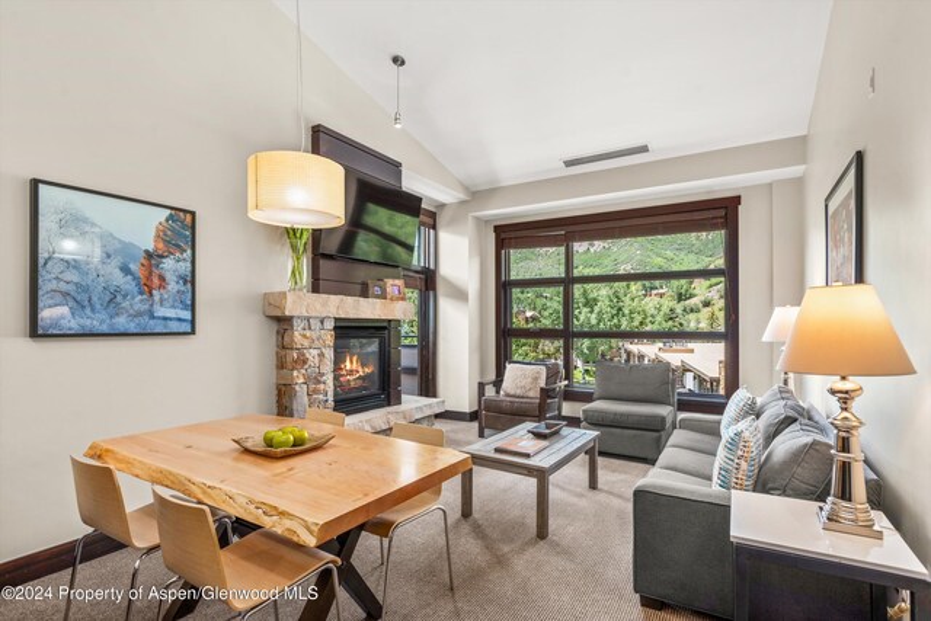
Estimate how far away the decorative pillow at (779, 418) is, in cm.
273.4
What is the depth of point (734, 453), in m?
2.125
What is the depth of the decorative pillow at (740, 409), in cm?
322.1
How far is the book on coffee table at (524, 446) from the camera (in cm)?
330.7
